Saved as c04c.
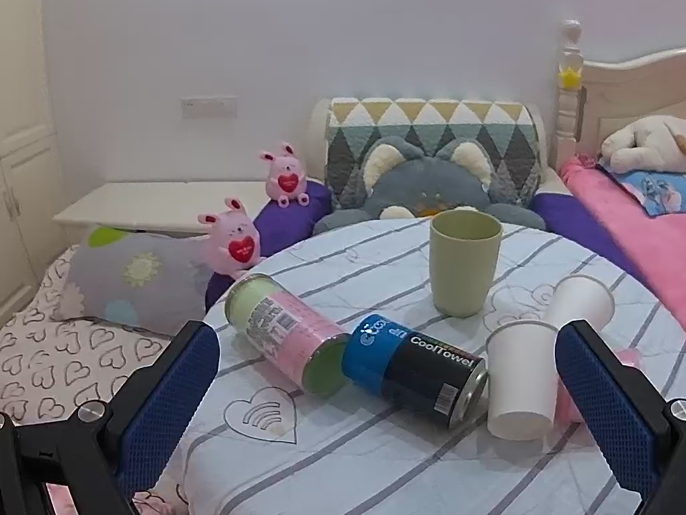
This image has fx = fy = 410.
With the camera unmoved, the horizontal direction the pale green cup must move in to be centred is left.
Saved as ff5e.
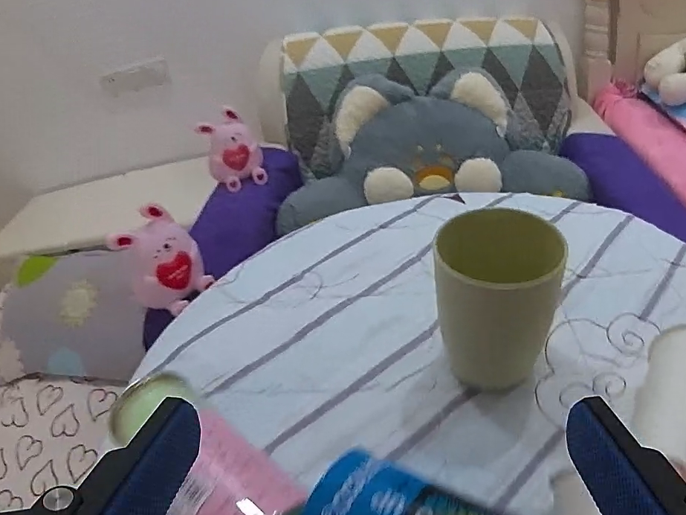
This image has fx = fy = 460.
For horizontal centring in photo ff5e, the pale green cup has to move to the left.
